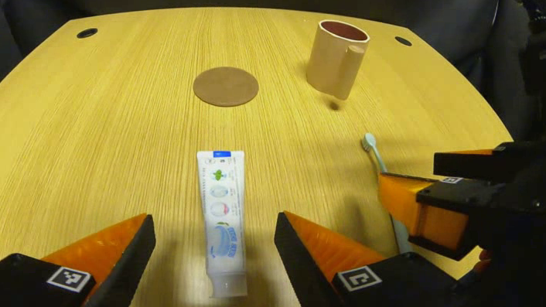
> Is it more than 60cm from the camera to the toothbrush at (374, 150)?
no
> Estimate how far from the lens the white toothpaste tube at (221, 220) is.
17.5cm
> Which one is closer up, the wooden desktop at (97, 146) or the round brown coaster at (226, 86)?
the wooden desktop
